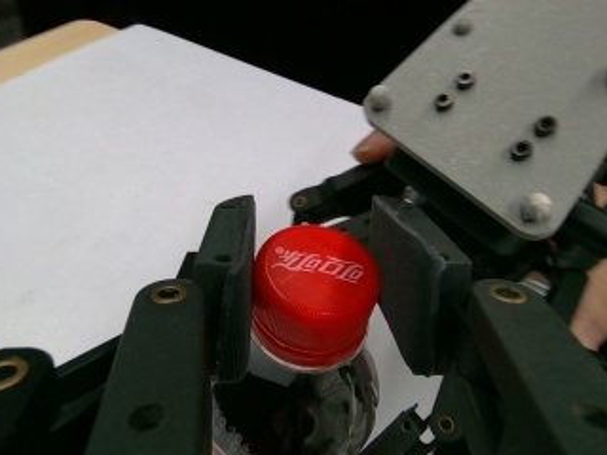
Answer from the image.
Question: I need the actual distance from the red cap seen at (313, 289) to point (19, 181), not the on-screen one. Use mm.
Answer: 345

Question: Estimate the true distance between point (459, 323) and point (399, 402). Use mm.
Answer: 219

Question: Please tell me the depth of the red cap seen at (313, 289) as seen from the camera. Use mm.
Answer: 93

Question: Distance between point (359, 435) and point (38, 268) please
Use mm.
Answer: 259

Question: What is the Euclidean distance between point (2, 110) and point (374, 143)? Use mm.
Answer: 399

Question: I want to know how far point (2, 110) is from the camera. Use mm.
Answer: 386

